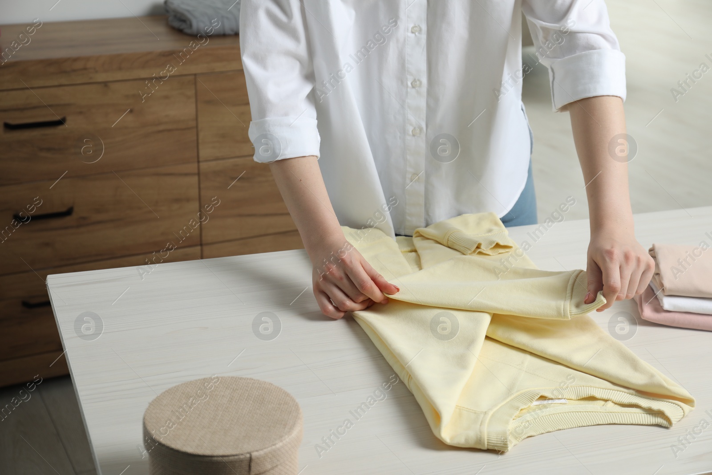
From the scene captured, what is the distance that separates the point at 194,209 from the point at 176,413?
1575mm

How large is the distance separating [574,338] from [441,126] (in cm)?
46

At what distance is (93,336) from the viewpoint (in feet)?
2.69

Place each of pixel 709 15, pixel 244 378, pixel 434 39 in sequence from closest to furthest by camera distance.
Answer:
1. pixel 244 378
2. pixel 434 39
3. pixel 709 15

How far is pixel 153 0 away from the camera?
7.24ft

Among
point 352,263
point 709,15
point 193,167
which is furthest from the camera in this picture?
point 709,15

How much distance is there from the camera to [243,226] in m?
2.16

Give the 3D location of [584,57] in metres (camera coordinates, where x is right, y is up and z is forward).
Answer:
(0.34, 0.27, 0.97)

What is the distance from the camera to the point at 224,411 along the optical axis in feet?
1.79

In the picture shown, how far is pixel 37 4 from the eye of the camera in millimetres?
2053

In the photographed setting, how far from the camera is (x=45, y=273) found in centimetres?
192

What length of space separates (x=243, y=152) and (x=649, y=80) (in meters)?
3.63

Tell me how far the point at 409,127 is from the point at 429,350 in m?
0.45

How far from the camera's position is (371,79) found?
1.07 metres

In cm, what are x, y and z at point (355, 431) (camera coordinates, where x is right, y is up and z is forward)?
(0, -20, 67)

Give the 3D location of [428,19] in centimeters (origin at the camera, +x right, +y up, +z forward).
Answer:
(12, 35, 104)

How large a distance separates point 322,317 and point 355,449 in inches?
10.2

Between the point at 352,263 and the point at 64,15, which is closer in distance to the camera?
the point at 352,263

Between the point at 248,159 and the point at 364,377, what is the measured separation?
143 centimetres

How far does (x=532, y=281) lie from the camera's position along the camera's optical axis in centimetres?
84

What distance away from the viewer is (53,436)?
71.9 inches

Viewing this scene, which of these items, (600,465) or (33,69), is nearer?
(600,465)

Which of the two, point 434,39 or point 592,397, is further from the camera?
point 434,39
